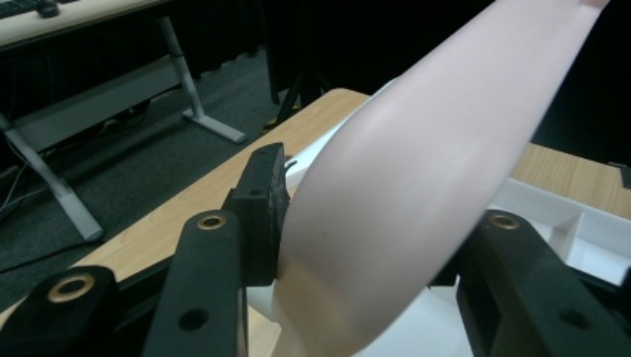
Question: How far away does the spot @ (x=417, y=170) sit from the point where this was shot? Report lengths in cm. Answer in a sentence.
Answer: The distance from the camera to the spot @ (x=417, y=170) is 6 cm.

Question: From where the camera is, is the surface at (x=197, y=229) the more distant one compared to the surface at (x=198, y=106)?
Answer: No.

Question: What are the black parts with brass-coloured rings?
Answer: Gripper fingers

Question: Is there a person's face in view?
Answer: No, there is no face in view.

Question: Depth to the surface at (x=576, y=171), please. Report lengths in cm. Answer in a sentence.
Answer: Seen from the camera, the surface at (x=576, y=171) lies at a depth of 43 cm.

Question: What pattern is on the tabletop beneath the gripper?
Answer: Light wood grain

